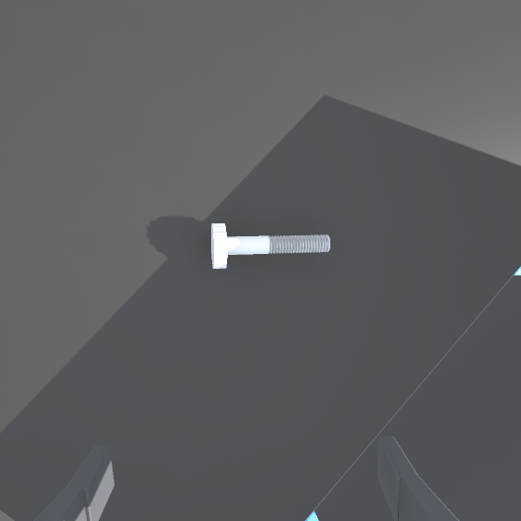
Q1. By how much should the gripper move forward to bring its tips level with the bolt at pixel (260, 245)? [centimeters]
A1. 11.6 centimeters

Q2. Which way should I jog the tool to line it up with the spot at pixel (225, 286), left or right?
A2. left

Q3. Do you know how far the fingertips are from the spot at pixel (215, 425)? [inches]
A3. 4.9 inches

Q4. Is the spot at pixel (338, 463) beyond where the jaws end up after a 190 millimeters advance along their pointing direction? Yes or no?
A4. no

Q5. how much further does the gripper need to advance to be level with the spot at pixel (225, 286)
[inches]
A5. 5.0 inches

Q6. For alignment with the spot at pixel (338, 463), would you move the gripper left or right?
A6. right

